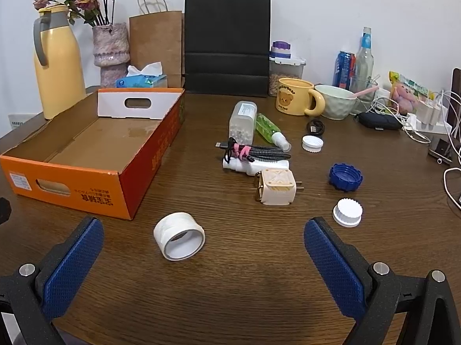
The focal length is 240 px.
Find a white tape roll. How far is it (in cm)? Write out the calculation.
Location: (178, 244)
Opposite edges: (158, 246), (199, 225)
Size in pixels = √((199 - 158)² + (246 - 225)²) = 46 px
Physical size ≈ 4.2 cm
Depth = focal length · physical size / size in pixels = 240 · 4.2 / 46 = 21.9 cm
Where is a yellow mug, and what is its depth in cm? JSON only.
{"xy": [294, 97], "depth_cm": 54.5}
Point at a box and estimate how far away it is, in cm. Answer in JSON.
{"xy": [95, 157], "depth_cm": 38.9}
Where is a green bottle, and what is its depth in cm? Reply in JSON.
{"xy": [266, 127], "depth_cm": 44.6}
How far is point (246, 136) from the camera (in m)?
0.403
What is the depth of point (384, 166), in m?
0.361
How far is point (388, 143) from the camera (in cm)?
43.7
